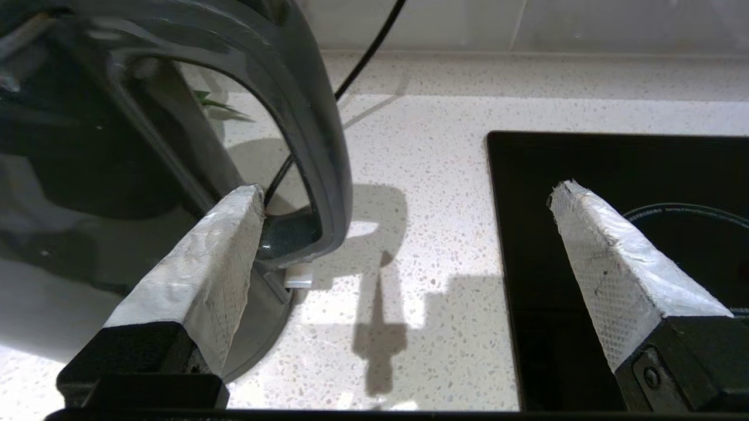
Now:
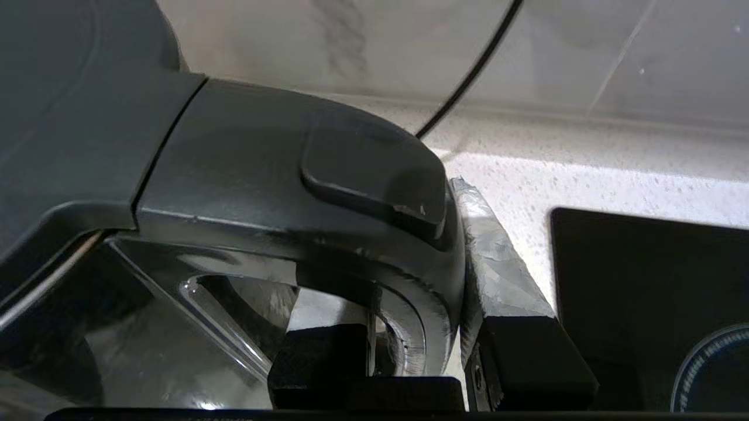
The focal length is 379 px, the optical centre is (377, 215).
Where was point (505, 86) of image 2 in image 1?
[435, 27]
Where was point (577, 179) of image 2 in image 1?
[508, 109]
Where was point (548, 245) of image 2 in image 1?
[486, 162]
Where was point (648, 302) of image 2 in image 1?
hidden
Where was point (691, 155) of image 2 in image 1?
[600, 79]
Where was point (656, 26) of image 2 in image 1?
out of view
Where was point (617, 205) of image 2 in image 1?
[543, 126]
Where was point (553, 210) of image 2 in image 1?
[489, 134]
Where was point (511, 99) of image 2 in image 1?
[443, 38]
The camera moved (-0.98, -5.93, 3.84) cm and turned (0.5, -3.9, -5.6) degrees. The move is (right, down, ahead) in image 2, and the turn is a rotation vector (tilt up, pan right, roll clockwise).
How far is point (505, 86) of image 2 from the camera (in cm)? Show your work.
In image 1: (435, 27)
Lens distortion: small
Without the rotation = (435, 27) rotated by (-0.5, 3.9, 5.6) degrees = (480, 36)
Shift in y = 36 - 86 = -50 px
Pixels from centre = 36 - 215 = -179 px
Depth = (focal length · move down - pixels from centre · move ahead) / shift = (379 · (-5.93) - (-179) · 3.84) / (-50) = (-2247.47 - (-687.36)) / (-50) = -1560.11 / (-50) = 31.2 cm
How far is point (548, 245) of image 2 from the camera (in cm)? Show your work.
In image 1: (486, 162)
Lens distortion: small
Without the rotation = (486, 162) rotated by (-0.5, 3.9, 5.6) degrees = (519, 177)
Shift in y = 177 - 245 = -68 px
Pixels from centre = 177 - 215 = -38 px
Depth = (focal length · move down - pixels from centre · move ahead) / shift = (379 · (-5.93) - (-38) · 3.84) / (-68) = (-2247.47 - (-145.92)) / (-68) = -2101.55 / (-68) = 30.9 cm
